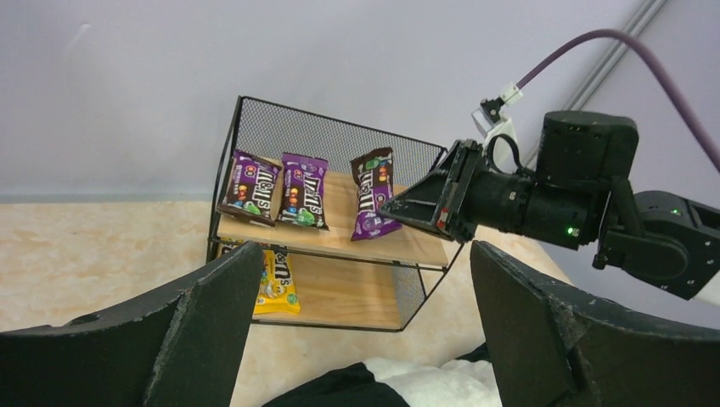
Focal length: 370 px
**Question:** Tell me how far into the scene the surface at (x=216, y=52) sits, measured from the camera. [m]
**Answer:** Approx. 0.510 m.

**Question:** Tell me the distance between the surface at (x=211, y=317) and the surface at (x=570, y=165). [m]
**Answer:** Approx. 0.293 m.

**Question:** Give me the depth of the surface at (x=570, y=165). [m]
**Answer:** Approx. 0.296 m.

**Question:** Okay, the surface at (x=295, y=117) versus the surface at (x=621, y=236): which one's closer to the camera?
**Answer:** The surface at (x=621, y=236).

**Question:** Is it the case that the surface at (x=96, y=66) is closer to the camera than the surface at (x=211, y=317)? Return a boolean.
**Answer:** False

